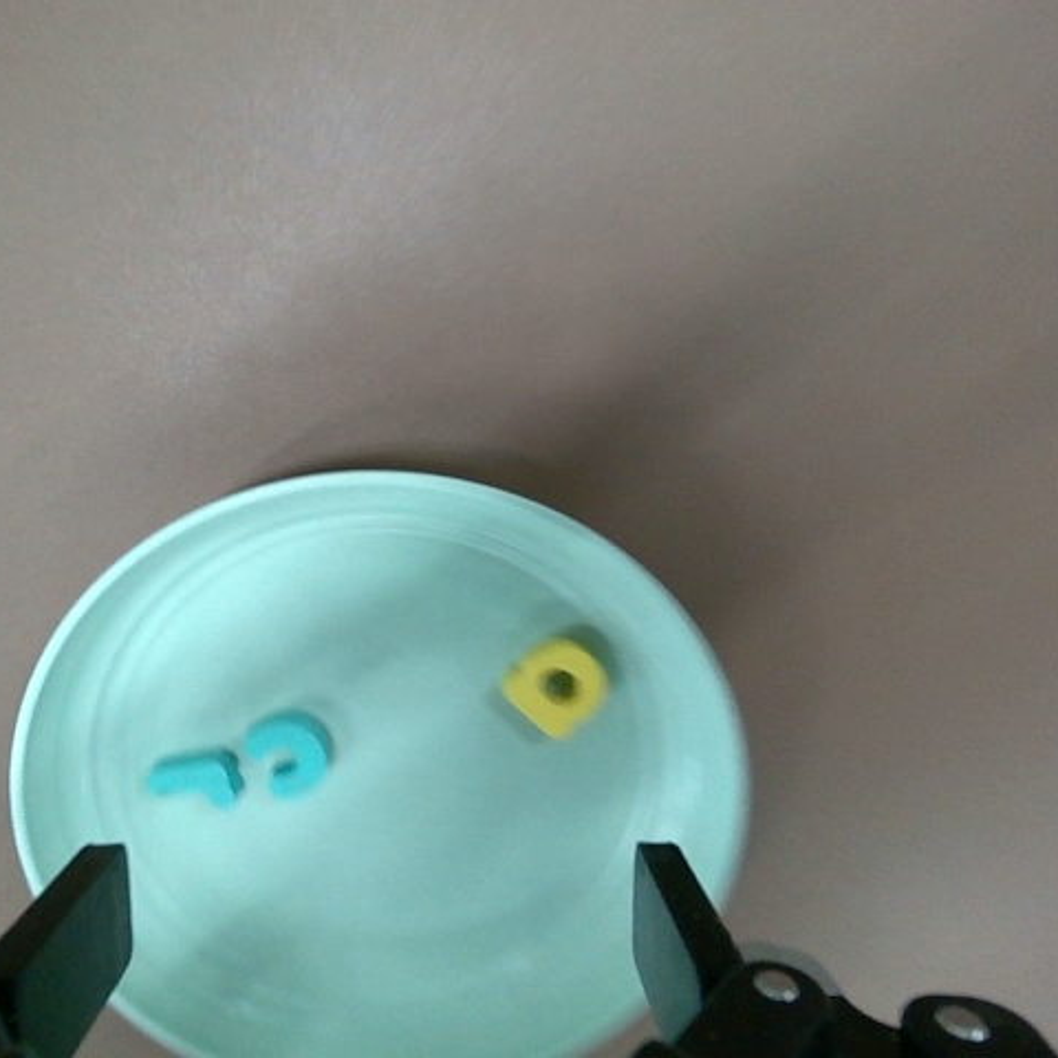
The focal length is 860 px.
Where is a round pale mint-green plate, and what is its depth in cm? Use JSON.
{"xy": [124, 640], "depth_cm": 22.4}
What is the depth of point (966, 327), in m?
0.23
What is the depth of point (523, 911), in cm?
26.2
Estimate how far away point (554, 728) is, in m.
0.24
